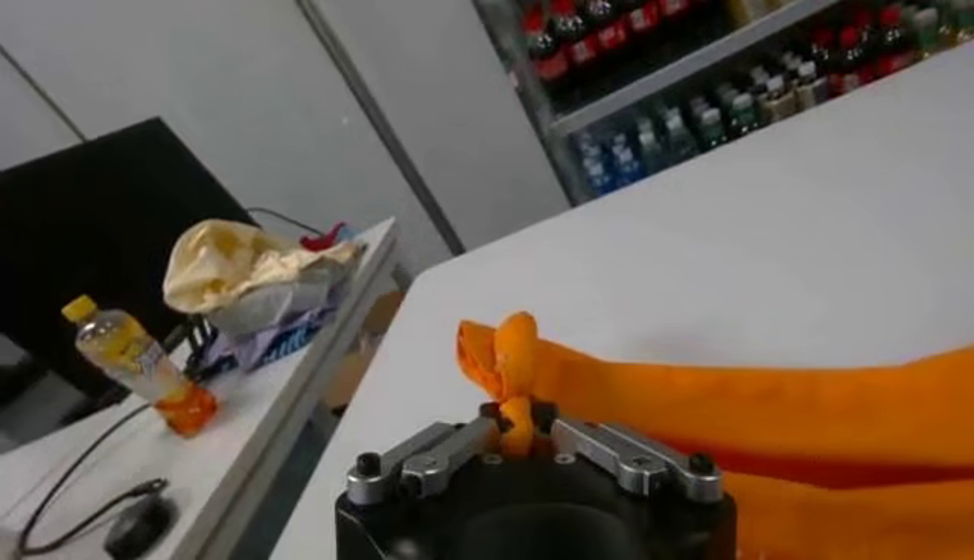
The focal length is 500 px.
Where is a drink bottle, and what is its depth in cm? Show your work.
Location: (139, 365)
Opposite edges: (120, 383), (156, 340)
Span in the image = sqrt((156 - 120)**2 + (383 - 340)**2) = 56 px
Real span ~ 7.0 cm
Depth = focal length * real span / span in the image = 500 * 7.0 / 56 = 62.5 cm
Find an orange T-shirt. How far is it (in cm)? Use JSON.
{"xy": [731, 419], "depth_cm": 26.2}
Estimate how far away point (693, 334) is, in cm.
36.3
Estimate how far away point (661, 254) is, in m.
0.458
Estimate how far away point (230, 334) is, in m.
0.787
